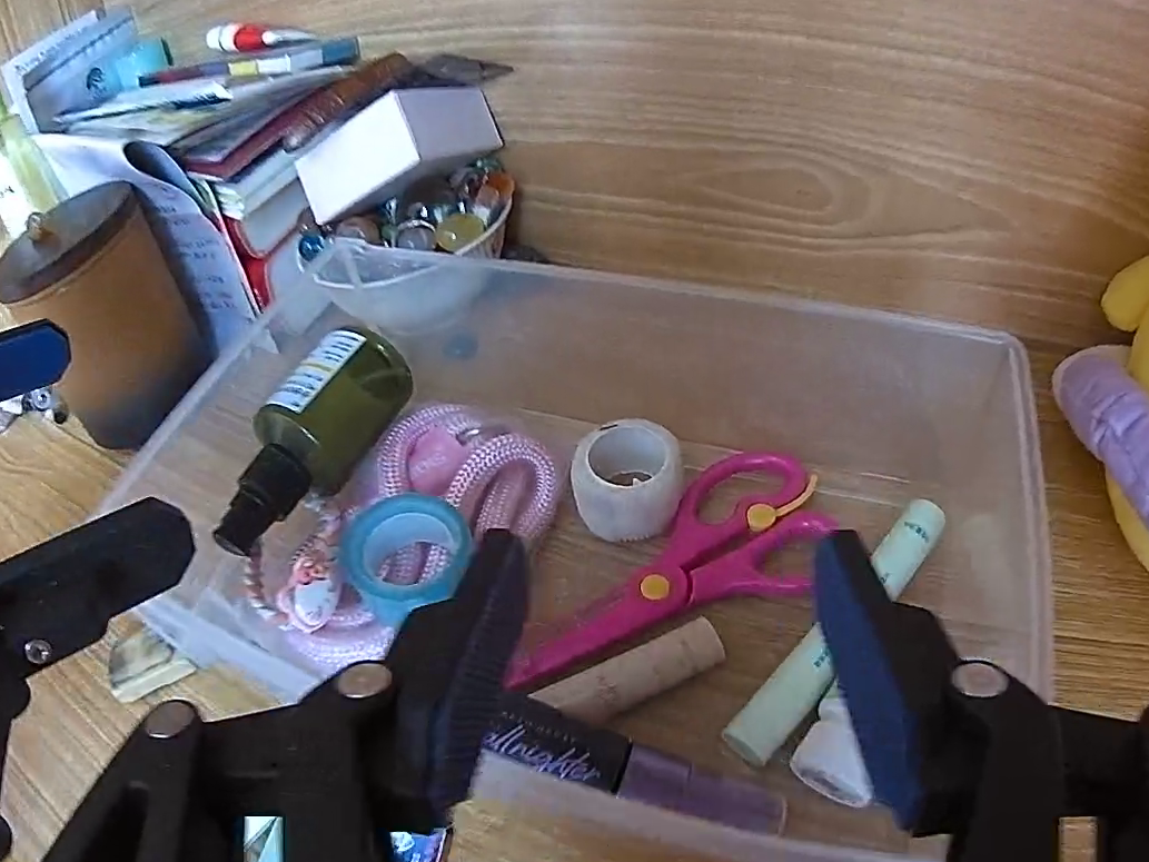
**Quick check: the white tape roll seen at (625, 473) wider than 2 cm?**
yes

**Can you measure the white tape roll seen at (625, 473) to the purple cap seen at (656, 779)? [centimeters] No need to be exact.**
~11 cm

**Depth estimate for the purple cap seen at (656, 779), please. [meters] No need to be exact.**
~0.15 m

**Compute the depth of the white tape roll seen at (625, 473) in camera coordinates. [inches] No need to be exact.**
~9 in

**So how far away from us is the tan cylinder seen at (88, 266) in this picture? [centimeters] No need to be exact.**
~22 cm

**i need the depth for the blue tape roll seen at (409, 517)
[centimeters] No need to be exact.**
~19 cm

